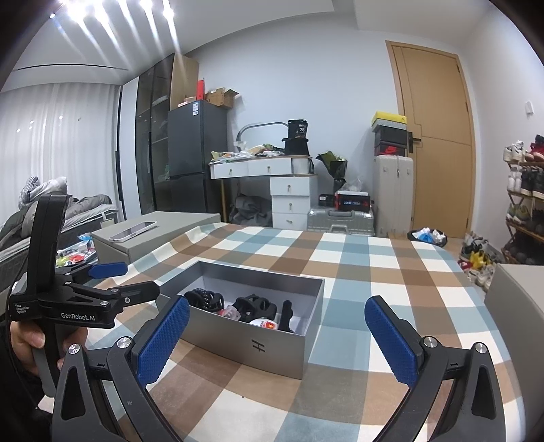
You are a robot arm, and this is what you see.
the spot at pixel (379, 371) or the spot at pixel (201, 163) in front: the spot at pixel (379, 371)
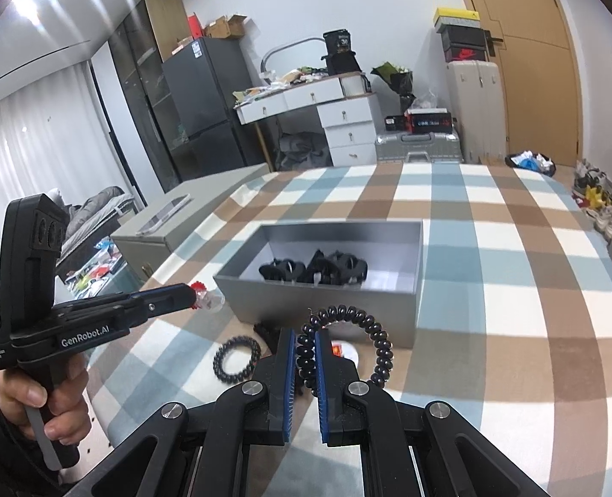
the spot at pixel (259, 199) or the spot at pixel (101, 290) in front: the spot at pixel (259, 199)
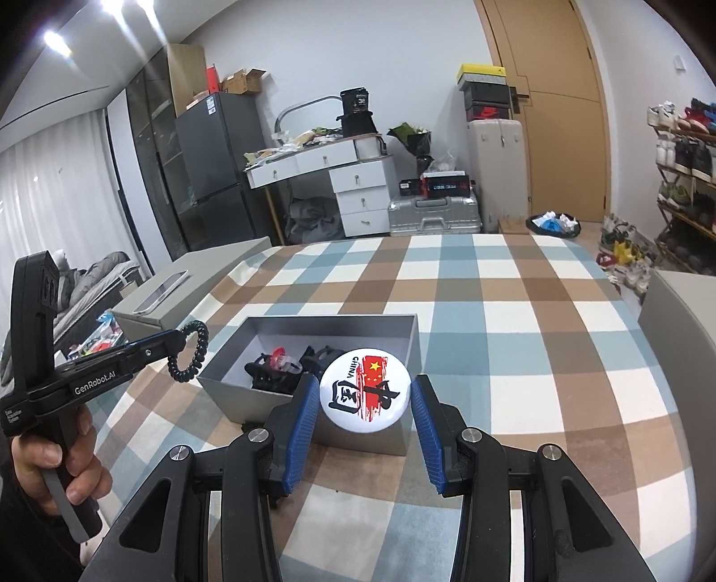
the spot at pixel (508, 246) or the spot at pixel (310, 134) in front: the spot at pixel (508, 246)
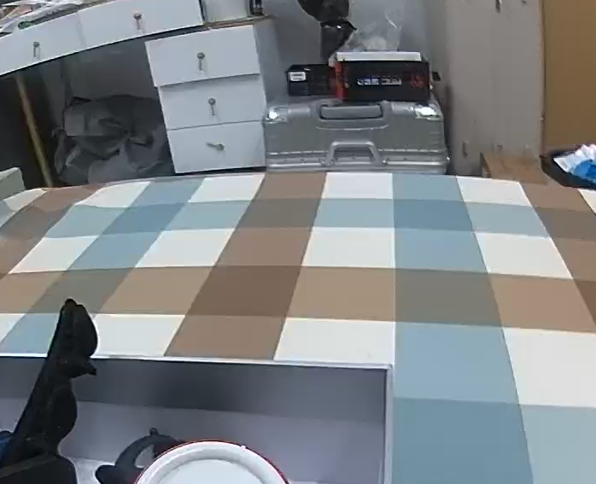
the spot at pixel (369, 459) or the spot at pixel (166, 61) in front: the spot at pixel (369, 459)
